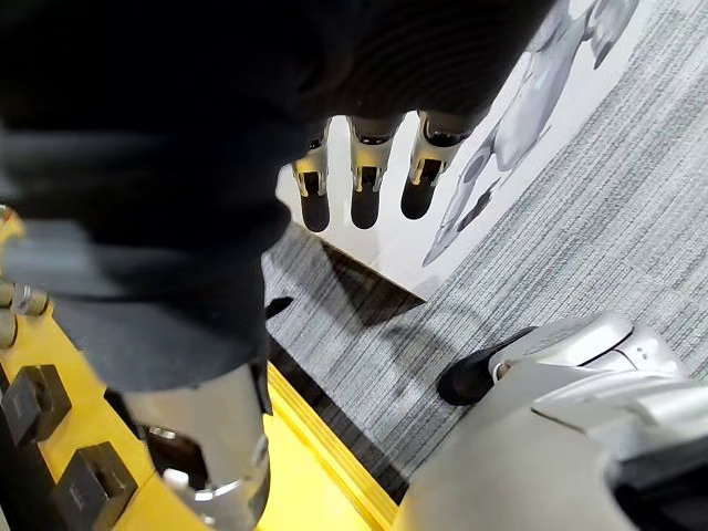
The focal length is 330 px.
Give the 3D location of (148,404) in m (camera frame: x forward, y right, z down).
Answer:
(0.073, -0.043, 0.028)

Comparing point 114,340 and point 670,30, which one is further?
point 670,30

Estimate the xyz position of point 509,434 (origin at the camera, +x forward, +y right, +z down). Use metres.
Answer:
(0.130, 0.065, 0.061)

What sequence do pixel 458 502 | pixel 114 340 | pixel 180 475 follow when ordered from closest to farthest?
pixel 114 340
pixel 180 475
pixel 458 502

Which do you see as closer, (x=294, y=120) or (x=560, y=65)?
(x=294, y=120)

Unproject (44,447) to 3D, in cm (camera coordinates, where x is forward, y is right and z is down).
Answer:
(54.8, -49.8, 28.3)

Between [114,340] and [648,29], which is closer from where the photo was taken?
[114,340]

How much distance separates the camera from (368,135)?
127 mm

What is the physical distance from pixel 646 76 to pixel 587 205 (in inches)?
8.09

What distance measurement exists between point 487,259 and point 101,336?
0.57m

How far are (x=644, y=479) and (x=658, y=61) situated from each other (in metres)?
0.67

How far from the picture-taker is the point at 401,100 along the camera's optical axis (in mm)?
75

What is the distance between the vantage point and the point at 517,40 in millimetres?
65

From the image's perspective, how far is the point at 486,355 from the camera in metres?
0.51

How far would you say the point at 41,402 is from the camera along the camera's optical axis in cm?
53.4

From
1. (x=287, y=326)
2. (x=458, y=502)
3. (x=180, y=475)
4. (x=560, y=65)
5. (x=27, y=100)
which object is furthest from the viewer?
(x=287, y=326)

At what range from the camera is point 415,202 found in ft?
0.53

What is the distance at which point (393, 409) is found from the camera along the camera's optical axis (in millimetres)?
599

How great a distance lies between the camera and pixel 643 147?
48.4 cm

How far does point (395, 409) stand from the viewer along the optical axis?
59.8cm

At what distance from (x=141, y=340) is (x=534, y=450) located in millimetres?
123

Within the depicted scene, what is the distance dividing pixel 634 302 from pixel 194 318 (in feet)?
2.03

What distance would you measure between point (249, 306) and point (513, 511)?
9.6 cm
